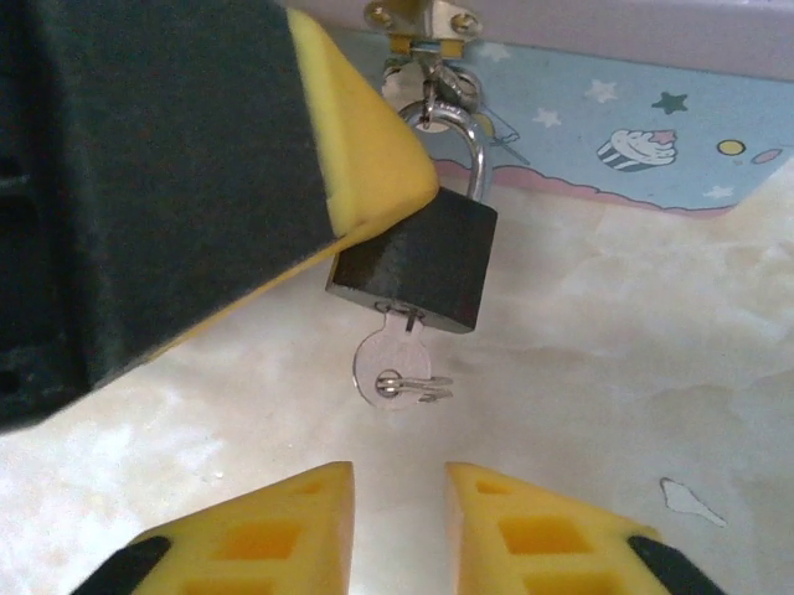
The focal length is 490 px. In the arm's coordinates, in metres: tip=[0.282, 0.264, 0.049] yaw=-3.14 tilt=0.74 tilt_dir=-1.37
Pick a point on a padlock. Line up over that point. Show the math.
Padlock: at (423, 269)
Going straight down, the gripper lands at: (426, 472)
Offset right in the picture: about 0.006 m
Offset up in the picture: about 0.042 m
Picture right, in the arm's axes = (cos(yaw), sin(yaw)) = (cos(-3.14), sin(-3.14)) = (-1.000, -0.002)
Picture up, in the arm's axes = (-sin(yaw), cos(yaw)) = (0.002, -1.000)
Move = offset right * picture right + offset up * picture up = 0.006 * (-1.000, -0.002) + 0.042 * (0.002, -1.000) = (-0.006, -0.042) m
New position = tip + move = (0.282, 0.264) + (-0.006, -0.042) = (0.276, 0.222) m
Distance to move = sqrt((-0.006)^2 + (-0.042)^2) = 0.042 m
Lined up to begin with (within 0.02 m)? 0.042 >= 0.02, so no
